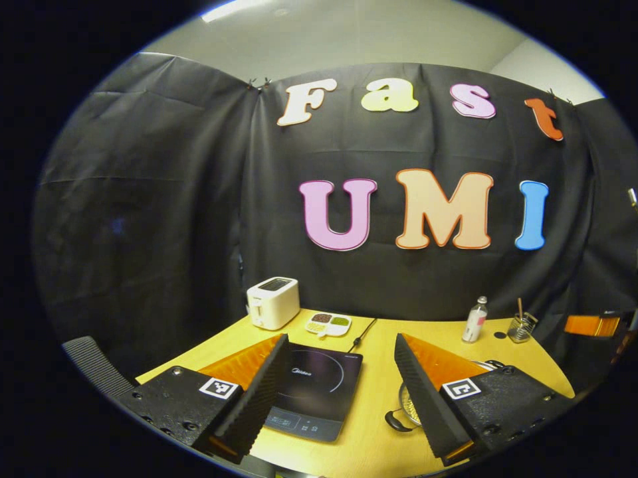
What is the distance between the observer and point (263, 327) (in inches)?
25.66

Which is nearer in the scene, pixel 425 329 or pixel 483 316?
pixel 483 316

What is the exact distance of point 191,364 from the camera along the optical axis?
41.0 cm

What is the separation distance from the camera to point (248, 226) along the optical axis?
2.982 ft

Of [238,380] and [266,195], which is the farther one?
[266,195]

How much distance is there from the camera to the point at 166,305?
623 millimetres

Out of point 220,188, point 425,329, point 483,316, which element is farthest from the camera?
point 220,188

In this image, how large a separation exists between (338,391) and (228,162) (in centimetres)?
103.1

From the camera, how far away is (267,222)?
2.888 ft

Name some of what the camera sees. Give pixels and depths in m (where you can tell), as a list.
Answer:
- small divided dish (328,324): 0.688 m
- cable (363,331)
- bottle (474,320): 0.473 m
- steel pot (408,403)
- white toaster (272,301): 0.643 m
- black induction cooktop (317,388): 0.342 m

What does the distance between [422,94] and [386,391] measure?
45.07 inches

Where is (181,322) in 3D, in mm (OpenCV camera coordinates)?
(-577, 373, 672)

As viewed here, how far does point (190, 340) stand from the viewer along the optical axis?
2.270ft

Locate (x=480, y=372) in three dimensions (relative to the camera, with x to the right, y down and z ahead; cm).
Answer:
(8.3, 8.2, 6.6)

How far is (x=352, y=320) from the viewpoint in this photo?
73.1 centimetres

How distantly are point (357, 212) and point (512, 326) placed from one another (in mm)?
756

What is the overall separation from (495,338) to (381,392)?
1.558 ft

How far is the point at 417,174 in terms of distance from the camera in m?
0.630
